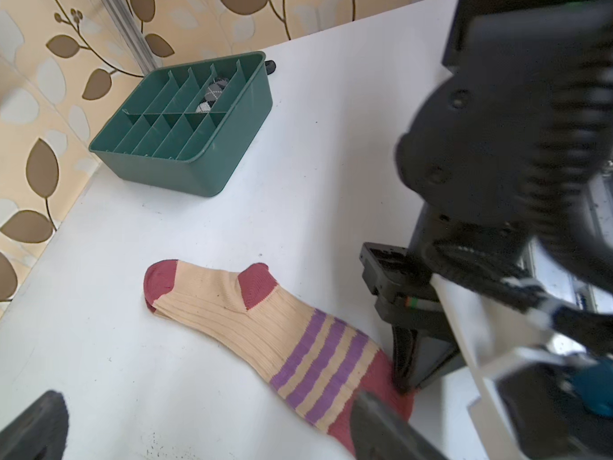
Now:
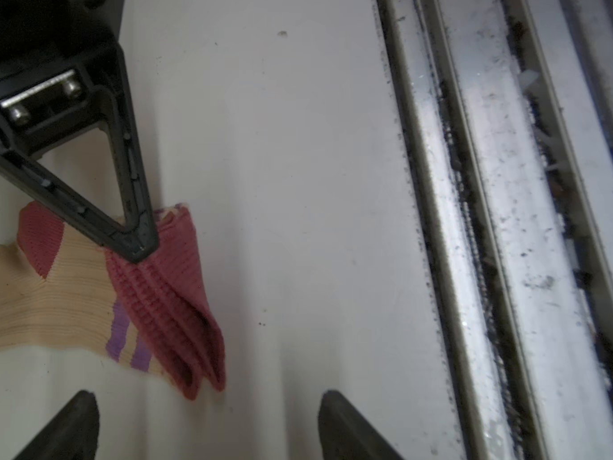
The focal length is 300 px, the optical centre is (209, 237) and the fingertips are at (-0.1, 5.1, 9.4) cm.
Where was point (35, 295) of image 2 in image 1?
[234, 314]
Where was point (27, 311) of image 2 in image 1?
[224, 319]
